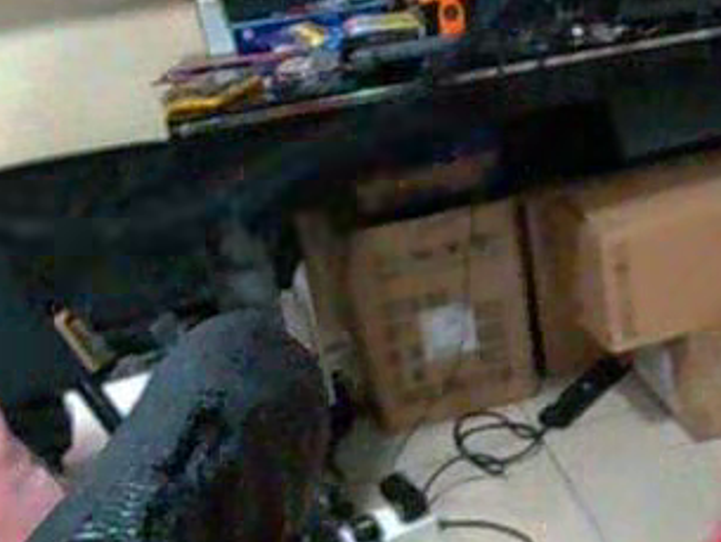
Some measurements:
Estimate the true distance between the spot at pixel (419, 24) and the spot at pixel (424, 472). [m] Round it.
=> 0.7
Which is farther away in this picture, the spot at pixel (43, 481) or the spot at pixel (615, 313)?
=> spot at pixel (615, 313)
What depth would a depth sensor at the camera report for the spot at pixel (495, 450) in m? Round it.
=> 1.7
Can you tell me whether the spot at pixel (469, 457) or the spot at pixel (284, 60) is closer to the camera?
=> spot at pixel (284, 60)
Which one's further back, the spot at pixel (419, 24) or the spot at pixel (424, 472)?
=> spot at pixel (424, 472)
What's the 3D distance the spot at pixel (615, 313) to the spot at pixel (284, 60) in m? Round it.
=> 0.6
